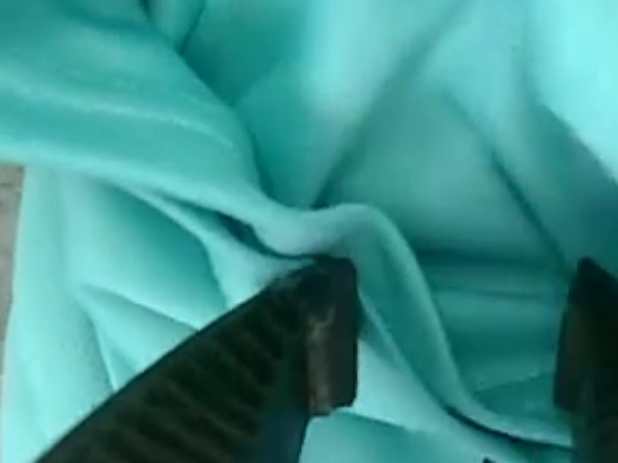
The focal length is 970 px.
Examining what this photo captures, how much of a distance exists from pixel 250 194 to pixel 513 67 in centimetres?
3.6

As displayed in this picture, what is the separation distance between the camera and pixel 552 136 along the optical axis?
4.39 inches

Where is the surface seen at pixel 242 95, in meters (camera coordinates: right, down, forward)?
(-0.008, -0.017, 0.121)

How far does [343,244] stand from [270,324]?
0.015 m

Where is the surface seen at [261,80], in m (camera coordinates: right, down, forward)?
(-0.006, -0.018, 0.119)

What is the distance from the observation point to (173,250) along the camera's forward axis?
135 millimetres

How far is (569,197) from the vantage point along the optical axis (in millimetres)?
117

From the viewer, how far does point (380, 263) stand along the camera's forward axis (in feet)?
0.413

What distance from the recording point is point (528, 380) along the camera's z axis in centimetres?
13.2

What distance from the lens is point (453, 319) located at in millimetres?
129

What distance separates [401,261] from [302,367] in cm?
1.8

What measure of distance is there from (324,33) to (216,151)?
20mm

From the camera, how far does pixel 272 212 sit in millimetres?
123

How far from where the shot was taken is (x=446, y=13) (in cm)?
10.8

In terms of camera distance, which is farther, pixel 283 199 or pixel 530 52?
pixel 283 199

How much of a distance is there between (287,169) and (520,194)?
0.029 metres

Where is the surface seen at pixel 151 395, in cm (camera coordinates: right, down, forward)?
(-1.6, 1.7, 10.6)

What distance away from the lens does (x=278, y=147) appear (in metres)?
0.121

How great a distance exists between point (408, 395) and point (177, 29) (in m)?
0.057
